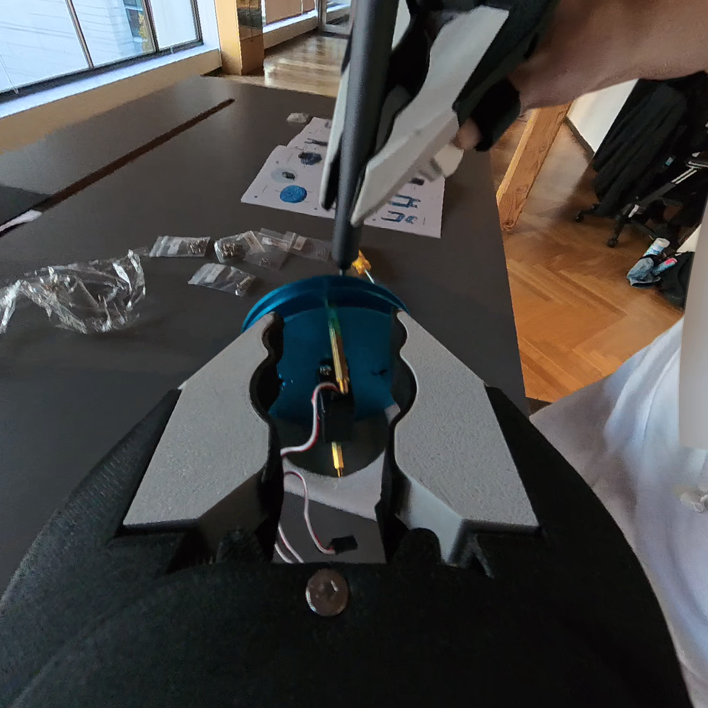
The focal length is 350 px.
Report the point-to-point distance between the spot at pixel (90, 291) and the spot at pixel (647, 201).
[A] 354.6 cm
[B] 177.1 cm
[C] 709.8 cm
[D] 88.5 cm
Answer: [A] 354.6 cm
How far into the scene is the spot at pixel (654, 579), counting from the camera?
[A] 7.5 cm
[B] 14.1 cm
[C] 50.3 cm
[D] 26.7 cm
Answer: [D] 26.7 cm
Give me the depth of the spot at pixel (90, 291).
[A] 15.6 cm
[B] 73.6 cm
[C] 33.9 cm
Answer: [C] 33.9 cm
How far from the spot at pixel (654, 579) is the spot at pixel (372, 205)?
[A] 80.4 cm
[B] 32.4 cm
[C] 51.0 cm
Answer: [B] 32.4 cm
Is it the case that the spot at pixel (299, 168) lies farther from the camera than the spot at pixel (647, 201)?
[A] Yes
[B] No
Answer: [B] No
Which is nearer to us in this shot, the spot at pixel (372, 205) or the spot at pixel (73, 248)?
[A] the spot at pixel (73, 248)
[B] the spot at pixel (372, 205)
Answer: [B] the spot at pixel (372, 205)
